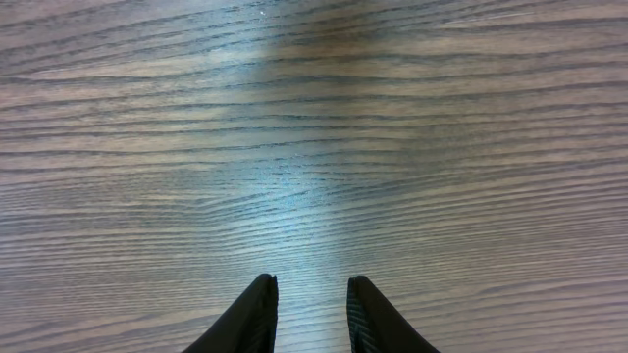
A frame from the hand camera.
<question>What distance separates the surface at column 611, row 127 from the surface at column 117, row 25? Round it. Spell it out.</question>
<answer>Twenty-three centimetres.</answer>
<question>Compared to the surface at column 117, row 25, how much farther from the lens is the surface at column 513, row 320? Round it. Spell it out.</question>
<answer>Ten centimetres.</answer>
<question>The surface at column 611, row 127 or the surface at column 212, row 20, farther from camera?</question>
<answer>The surface at column 611, row 127.</answer>
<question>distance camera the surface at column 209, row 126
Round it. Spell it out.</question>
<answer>Fifteen centimetres.</answer>
